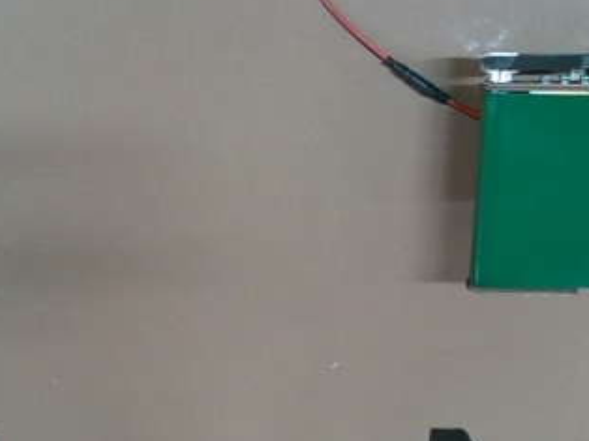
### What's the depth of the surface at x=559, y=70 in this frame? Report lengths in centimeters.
53.3

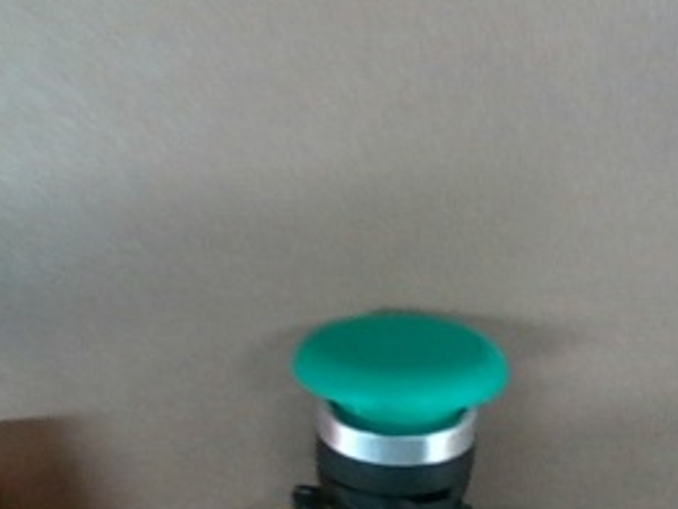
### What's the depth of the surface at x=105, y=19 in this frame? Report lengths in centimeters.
19.9

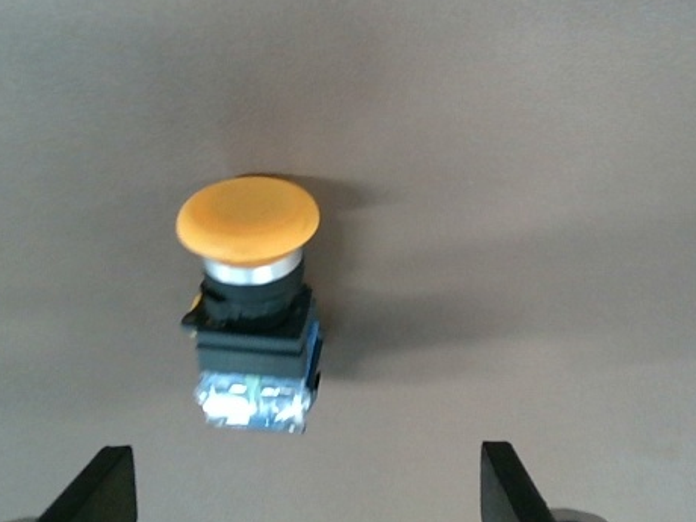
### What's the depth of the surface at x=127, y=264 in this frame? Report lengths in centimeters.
19.9

